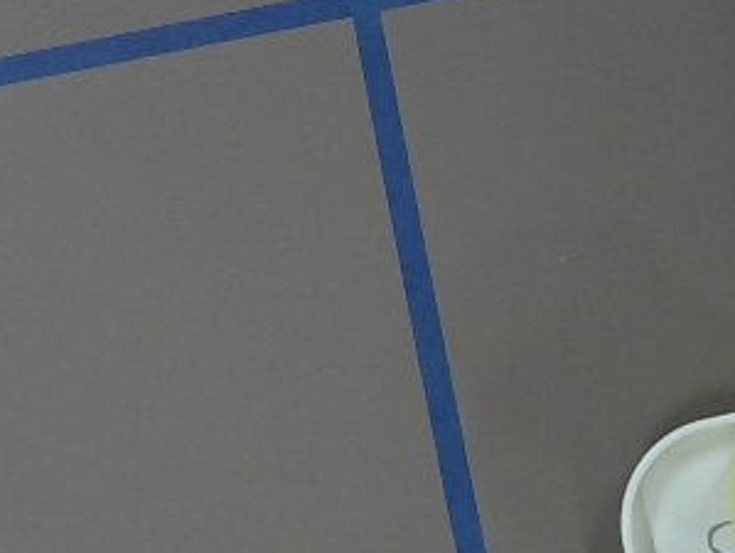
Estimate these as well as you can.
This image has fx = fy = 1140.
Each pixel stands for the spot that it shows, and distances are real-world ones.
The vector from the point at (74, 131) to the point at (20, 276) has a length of 2 in.
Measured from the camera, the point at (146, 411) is 16 in away.
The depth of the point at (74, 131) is 16 in.
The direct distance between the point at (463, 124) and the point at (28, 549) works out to 8 in.
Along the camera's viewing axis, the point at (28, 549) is 16 in out.
